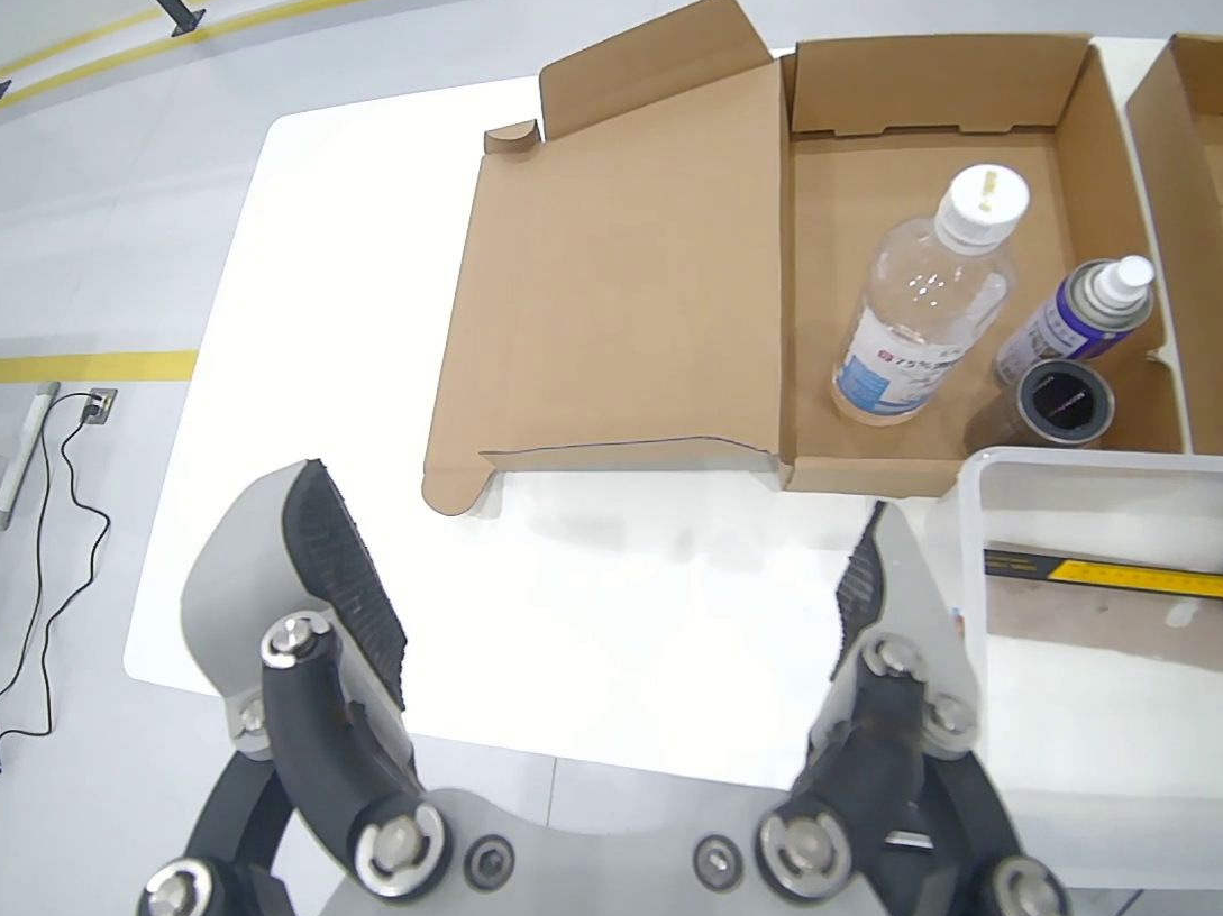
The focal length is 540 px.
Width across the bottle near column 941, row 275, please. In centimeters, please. 6.0
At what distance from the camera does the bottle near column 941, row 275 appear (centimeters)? 23.2
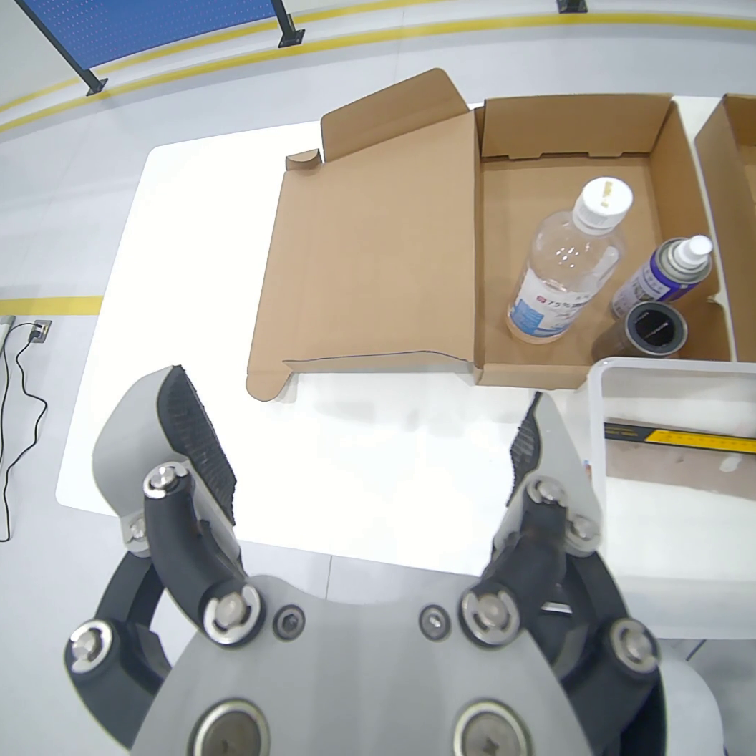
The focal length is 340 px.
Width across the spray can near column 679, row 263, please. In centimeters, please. 4.1
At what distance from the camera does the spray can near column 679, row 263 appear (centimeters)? 26.4
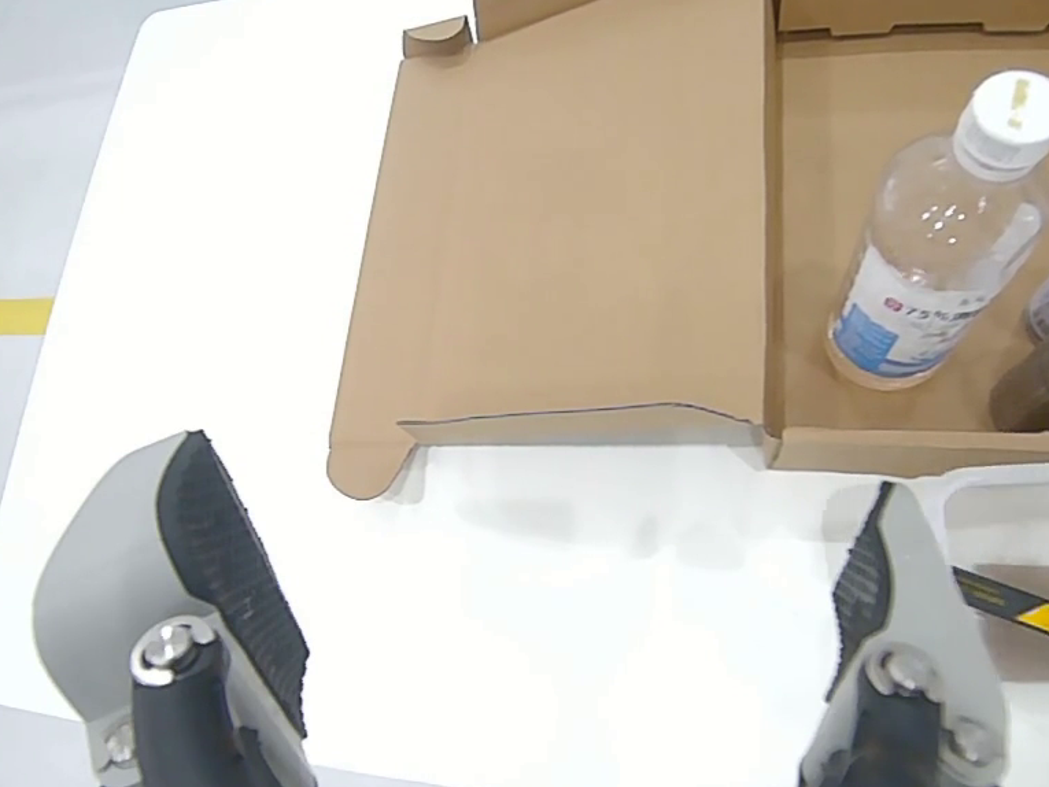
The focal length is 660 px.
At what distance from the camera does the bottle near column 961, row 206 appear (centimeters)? 23.1
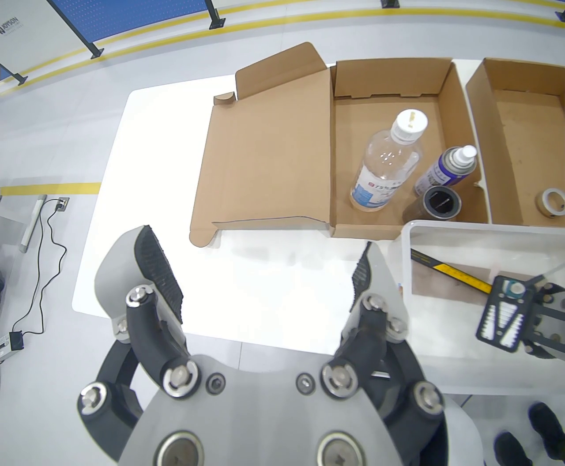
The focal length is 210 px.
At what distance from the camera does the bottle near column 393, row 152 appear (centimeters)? 23.2
